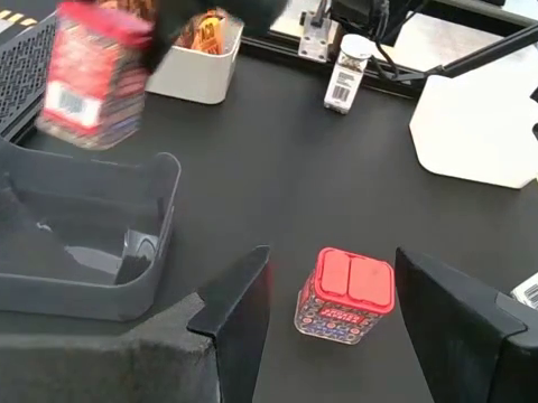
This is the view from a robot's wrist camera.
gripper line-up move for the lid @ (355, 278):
Right: 34 mm, down: 100 mm.
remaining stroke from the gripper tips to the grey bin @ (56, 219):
232 mm.
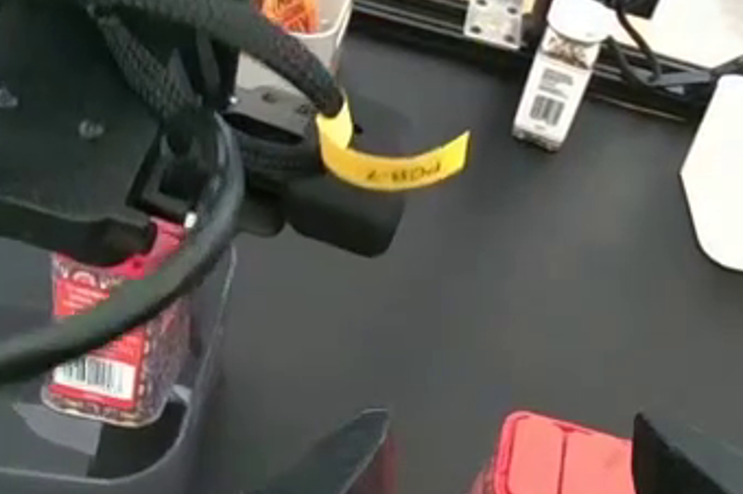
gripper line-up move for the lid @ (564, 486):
Right: 37 mm, down: 102 mm.
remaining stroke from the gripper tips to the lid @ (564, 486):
152 mm.
